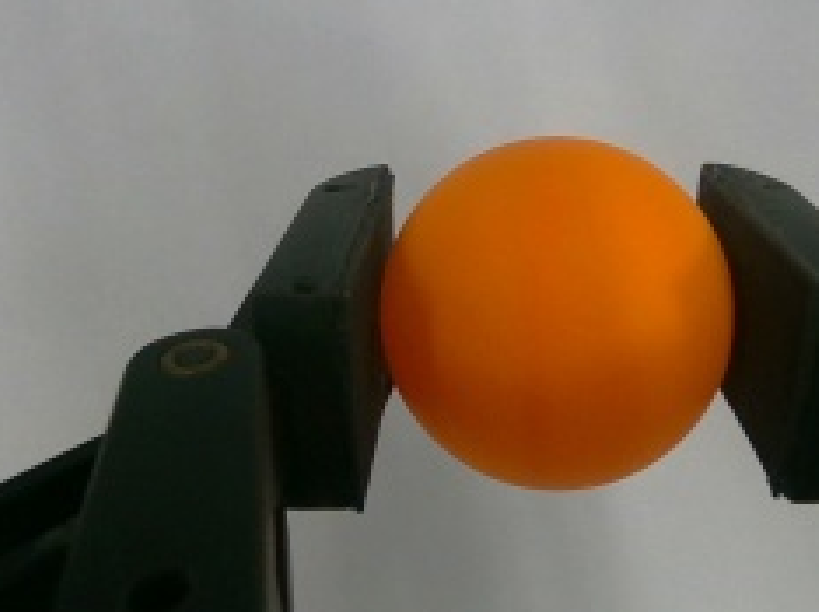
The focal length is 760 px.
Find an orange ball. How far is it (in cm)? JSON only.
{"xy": [558, 306], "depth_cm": 8.3}
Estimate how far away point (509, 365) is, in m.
0.084
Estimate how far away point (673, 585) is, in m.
0.189
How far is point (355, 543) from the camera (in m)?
0.189
